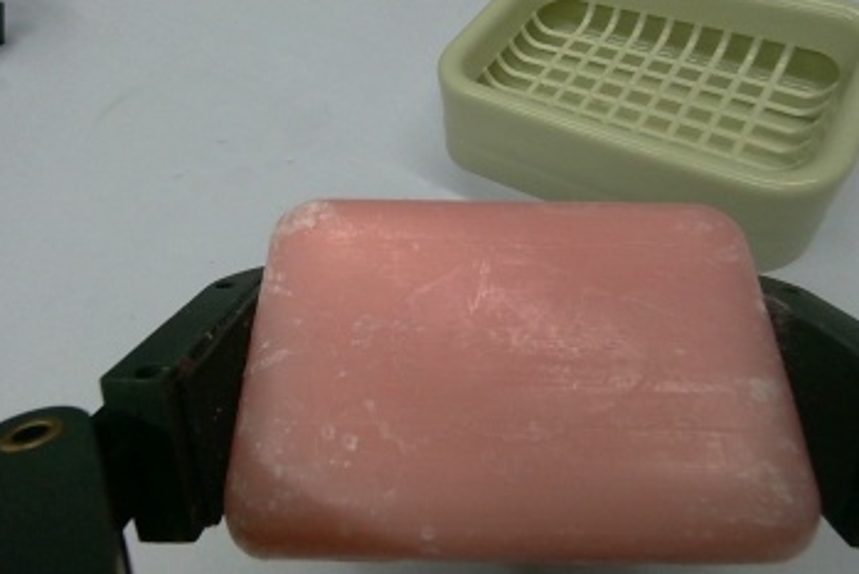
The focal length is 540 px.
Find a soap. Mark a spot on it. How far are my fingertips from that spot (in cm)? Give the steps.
Where the fingertips would meet: pixel (496, 309), depth ≈ 11.2 cm
Soap: pixel (518, 395), depth ≈ 6.7 cm
Forward = object depth - fingertip depth = 6.7 - 11.2 = -4.5 cm
Right of the fingertips ≈ -0.1 cm
Down from the fingertips ≈ 0.8 cm
Total distance = √(forward² + right² + down²) = √((-4.5)² + (-0.1)² + 0.8²) = 4.6 cm
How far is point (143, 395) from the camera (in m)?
0.063
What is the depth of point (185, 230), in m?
0.195
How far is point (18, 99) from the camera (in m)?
0.258
